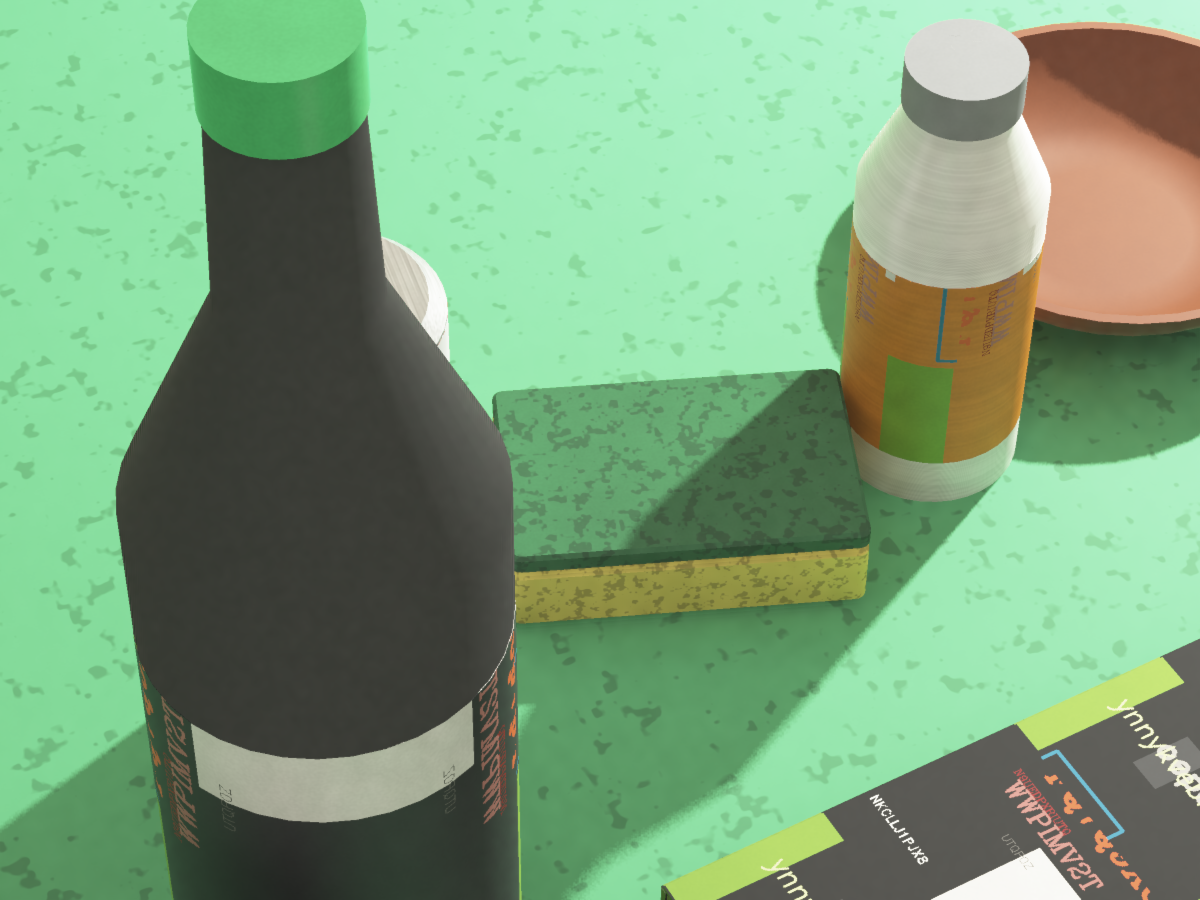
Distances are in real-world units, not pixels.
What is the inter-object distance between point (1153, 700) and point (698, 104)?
26.5 centimetres

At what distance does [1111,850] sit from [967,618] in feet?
0.318

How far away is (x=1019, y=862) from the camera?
31.53 inches

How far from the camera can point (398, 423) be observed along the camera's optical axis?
2.055 ft

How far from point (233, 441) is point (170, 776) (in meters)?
0.099

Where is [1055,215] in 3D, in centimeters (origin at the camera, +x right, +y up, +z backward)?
(12.9, 6.6, -97.9)

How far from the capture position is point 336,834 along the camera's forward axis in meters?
0.680

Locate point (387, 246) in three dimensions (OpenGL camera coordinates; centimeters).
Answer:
(-4.8, 4.6, -78.1)

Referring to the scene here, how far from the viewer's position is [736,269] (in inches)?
38.14

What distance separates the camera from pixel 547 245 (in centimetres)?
97.5

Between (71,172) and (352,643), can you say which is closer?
(352,643)

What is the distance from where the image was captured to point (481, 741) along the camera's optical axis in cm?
68.5

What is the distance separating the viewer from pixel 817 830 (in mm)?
807

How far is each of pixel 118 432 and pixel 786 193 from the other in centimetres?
20.6

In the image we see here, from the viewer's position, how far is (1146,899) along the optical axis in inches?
31.26

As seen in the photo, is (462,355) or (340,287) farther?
(462,355)
